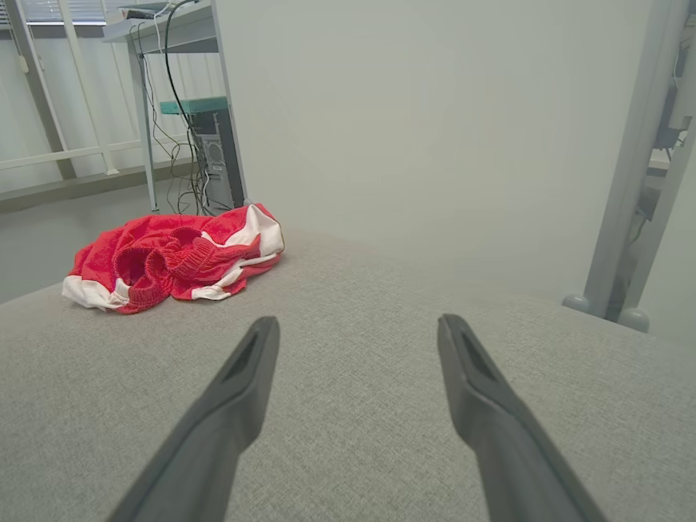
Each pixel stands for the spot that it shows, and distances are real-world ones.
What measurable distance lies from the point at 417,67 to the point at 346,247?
391 millimetres

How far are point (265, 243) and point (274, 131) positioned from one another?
0.704 m

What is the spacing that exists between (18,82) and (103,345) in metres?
2.785

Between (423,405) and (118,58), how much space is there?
2.960 metres

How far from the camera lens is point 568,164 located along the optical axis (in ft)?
1.885

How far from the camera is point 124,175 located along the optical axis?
264.7 centimetres

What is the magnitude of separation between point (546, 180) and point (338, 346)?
0.476 meters

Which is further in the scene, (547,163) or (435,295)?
(547,163)

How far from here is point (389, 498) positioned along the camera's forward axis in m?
0.177

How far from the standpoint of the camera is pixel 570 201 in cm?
58.8

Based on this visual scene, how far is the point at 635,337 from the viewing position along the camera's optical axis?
1.003 ft

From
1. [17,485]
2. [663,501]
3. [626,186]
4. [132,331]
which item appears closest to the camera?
[663,501]

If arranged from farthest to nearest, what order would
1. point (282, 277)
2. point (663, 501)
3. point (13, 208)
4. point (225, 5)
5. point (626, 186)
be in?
1. point (13, 208)
2. point (225, 5)
3. point (626, 186)
4. point (282, 277)
5. point (663, 501)

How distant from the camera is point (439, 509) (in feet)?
0.558

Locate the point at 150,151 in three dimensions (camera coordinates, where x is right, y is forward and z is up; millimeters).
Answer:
(-914, 1871, 506)

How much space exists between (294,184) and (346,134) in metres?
0.248

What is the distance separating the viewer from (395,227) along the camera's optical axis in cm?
85.5

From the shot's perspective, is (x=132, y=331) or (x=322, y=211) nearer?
(x=132, y=331)

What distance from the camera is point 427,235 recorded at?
0.803 meters

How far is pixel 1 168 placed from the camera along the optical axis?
2232 millimetres

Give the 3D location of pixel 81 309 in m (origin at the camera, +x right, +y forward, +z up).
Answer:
(-0.259, 0.380, -0.047)

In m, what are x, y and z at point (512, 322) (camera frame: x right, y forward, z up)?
(0.137, 0.324, -0.051)
